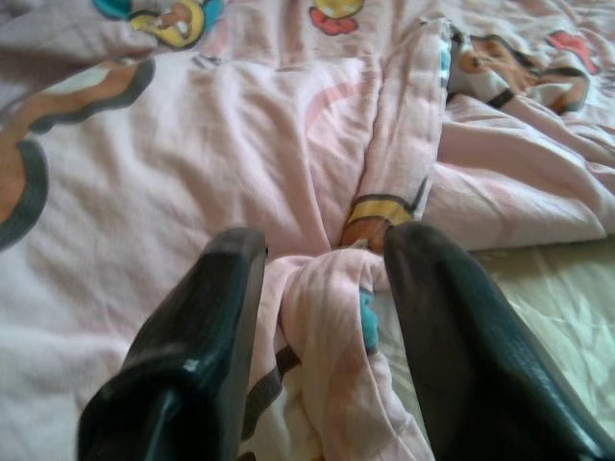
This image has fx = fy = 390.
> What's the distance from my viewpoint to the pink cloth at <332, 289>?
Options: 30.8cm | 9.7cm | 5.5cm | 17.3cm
17.3cm
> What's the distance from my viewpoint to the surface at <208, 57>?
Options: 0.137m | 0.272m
0.272m
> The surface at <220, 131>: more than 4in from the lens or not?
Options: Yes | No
Yes
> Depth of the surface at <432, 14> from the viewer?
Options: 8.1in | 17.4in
17.4in
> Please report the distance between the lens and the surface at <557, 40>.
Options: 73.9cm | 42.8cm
42.8cm
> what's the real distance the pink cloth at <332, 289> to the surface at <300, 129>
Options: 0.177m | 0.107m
0.107m
